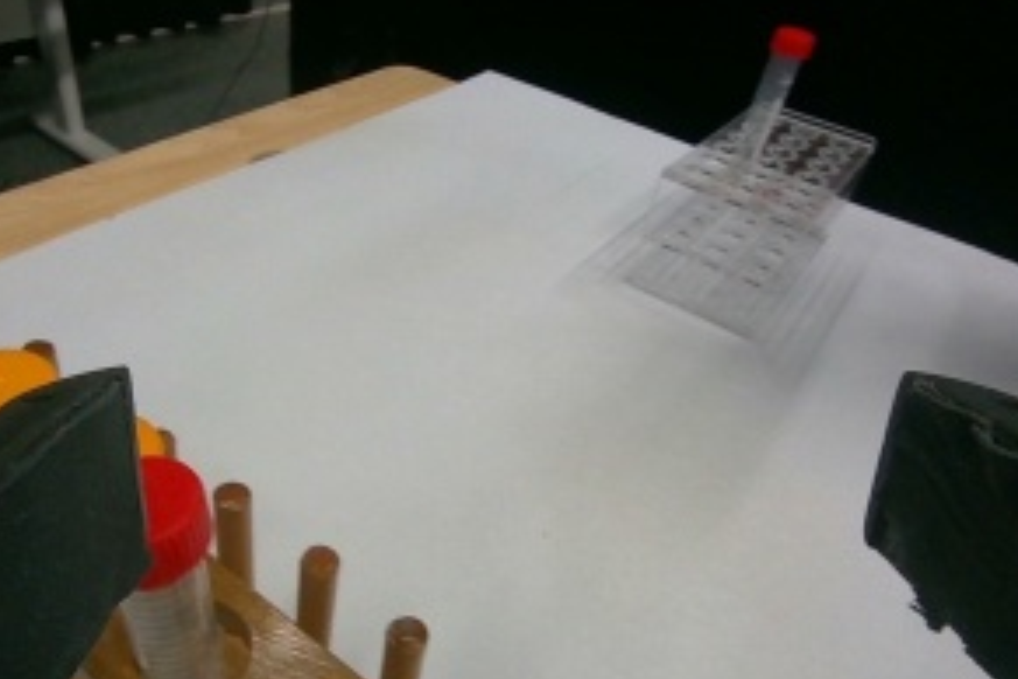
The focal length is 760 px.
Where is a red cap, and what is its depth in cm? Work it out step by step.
Location: (180, 519)
Endpoints: (176, 460), (176, 579)
Size in pixels = 579 - 460 = 119 px
Physical size ≈ 2.0 cm
Depth = focal length × physical size / size in pixels = 760 × 2.0 / 119 = 12.8 cm
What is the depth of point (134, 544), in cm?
8.4
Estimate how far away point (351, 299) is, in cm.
40.1
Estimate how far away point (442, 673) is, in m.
0.25
